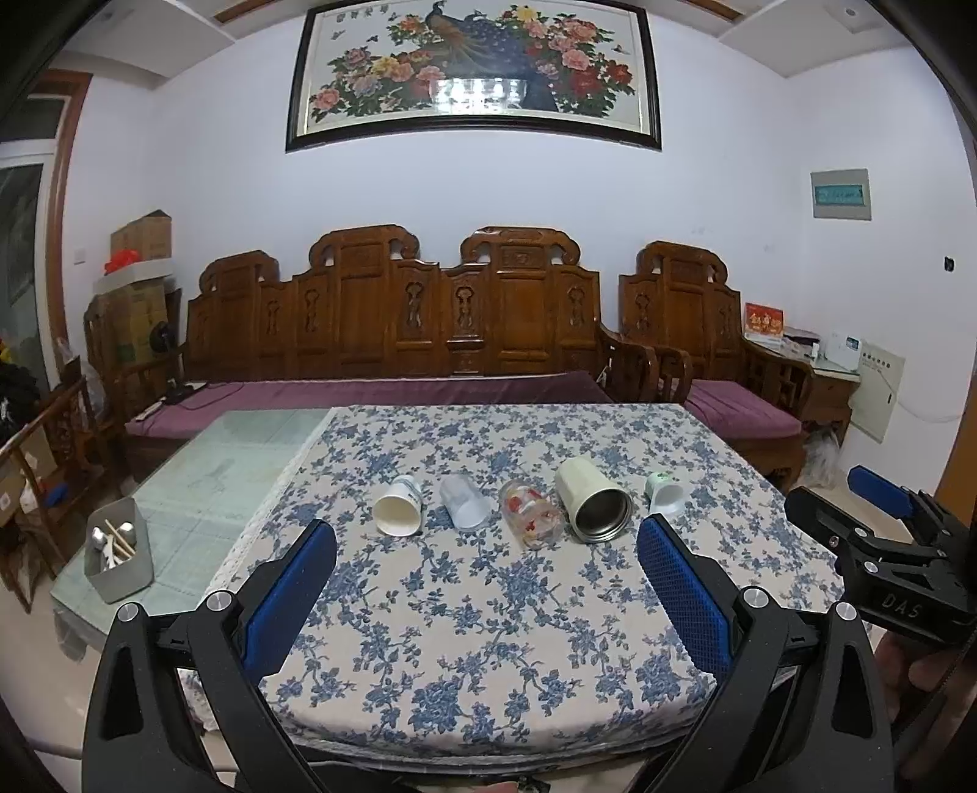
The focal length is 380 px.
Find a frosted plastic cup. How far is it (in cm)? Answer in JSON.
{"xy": [469, 507], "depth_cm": 55.0}
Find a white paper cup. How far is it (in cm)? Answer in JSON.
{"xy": [398, 510], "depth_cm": 51.8}
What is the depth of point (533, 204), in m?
1.484
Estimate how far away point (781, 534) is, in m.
0.477
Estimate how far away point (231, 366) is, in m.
1.565
